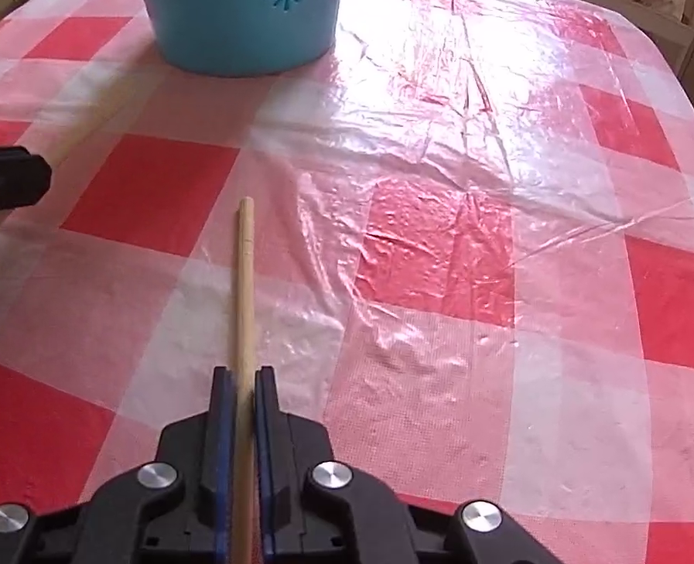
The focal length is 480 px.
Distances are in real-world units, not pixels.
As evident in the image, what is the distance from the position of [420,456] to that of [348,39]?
21.6cm

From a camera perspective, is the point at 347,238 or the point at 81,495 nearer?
the point at 81,495

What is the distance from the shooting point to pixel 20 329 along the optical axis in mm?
129

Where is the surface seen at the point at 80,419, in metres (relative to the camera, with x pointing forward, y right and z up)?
(0.117, -0.075, -0.041)

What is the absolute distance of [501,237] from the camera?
0.559 feet

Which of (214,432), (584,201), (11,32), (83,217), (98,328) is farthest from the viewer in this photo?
(11,32)

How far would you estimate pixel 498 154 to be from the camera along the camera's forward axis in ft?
0.641

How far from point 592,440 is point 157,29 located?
0.258 m

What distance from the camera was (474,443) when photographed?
126mm

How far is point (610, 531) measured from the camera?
11.2cm

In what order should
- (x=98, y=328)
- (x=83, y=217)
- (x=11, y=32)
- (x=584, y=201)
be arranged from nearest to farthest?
(x=98, y=328), (x=83, y=217), (x=584, y=201), (x=11, y=32)

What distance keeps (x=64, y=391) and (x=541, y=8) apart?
1.228 ft

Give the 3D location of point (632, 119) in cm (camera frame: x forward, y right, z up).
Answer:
(22.6, 16.9, 8.8)

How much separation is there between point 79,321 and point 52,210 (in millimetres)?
56

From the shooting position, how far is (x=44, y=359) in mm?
125

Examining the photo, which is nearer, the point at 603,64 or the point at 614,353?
the point at 614,353

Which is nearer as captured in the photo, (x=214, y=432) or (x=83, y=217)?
(x=214, y=432)

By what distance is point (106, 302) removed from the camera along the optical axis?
0.139 m

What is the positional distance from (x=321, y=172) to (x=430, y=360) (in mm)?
84

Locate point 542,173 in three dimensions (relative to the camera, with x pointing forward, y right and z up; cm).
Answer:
(19.2, 8.7, 4.5)

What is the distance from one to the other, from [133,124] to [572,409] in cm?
20.6

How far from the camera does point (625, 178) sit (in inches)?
7.78

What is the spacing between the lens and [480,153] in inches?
7.63
